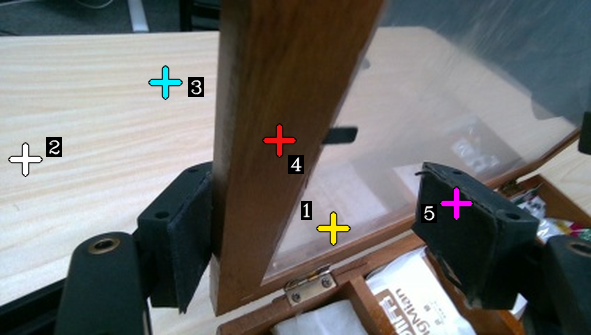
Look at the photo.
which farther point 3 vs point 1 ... point 3
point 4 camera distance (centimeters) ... 5.4
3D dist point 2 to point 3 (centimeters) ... 12.7
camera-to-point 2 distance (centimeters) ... 20.1
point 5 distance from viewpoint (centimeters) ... 7.5
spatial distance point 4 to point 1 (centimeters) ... 5.8
